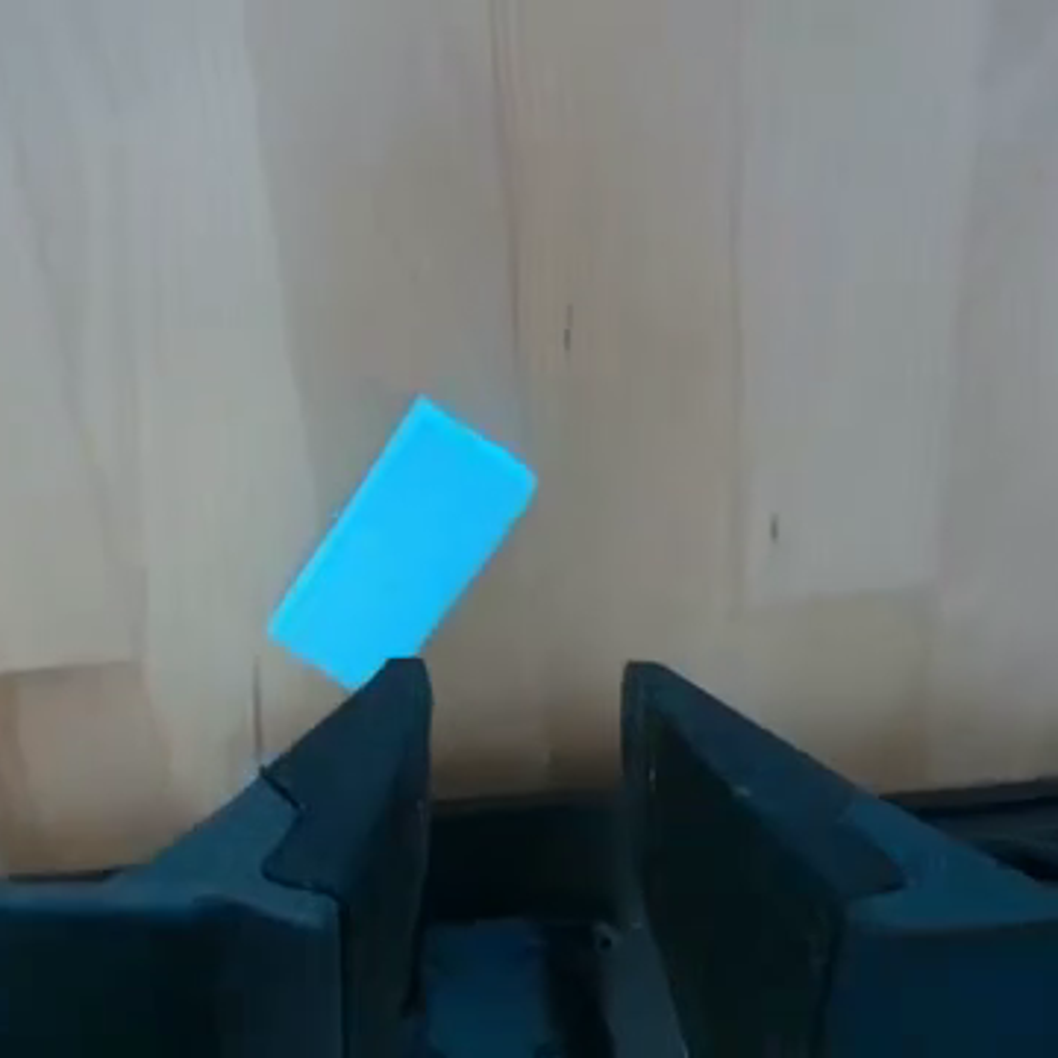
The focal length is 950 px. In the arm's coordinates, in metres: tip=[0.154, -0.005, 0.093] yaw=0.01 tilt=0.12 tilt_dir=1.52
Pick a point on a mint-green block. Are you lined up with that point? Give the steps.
Mint-green block: pixel (401, 545)
Where the gripper would land: (485, 525)
Offset right in the picture ~ -0.018 m
Offset up in the picture ~ -0.005 m
Picture right, in the arm's axes = (cos(yaw), sin(yaw)) = (cos(0.01), sin(0.01)) = (1.000, 0.010)
Picture up, in the arm's axes = (-sin(yaw), cos(yaw)) = (-0.010, 1.000)
Move = offset right * picture right + offset up * picture up = -0.018 * (1.000, 0.010) + (-0.005) * (-0.010, 1.000) = (-0.018, -0.005) m
Goal = tip + move = (0.154, -0.005) + (-0.018, -0.005) = (0.136, -0.010) m
Distance to move = sqrt((-0.018)**2 + (-0.005)**2) = 0.019 m
Lined up (within 0.02 m)? 0.019 < 0.02, so yes
